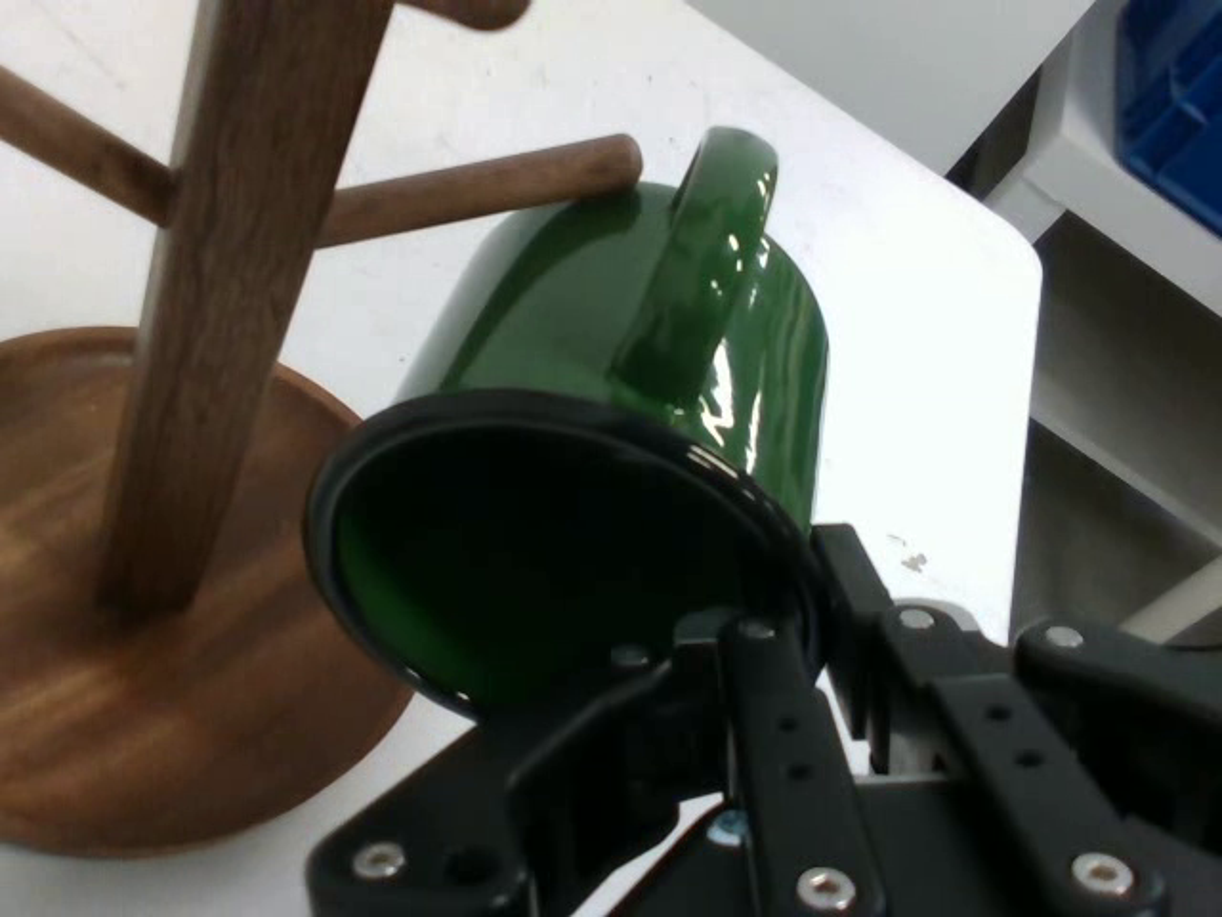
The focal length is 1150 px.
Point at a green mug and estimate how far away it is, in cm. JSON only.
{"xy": [587, 469], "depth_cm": 22.6}
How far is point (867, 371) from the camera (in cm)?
49.8
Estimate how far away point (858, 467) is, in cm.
45.8
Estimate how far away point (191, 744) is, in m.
0.272
